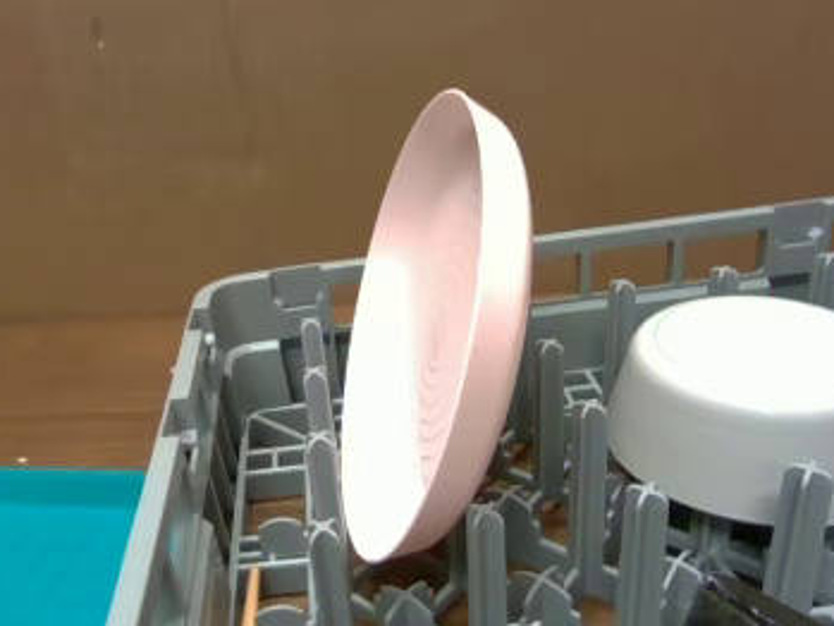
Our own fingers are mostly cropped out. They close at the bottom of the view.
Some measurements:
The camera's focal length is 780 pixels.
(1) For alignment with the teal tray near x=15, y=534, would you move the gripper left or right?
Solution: Left
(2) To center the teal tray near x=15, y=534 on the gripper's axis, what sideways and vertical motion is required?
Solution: 15.9 cm left / 20.1 cm down
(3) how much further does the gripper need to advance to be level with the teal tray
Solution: 25.9 cm
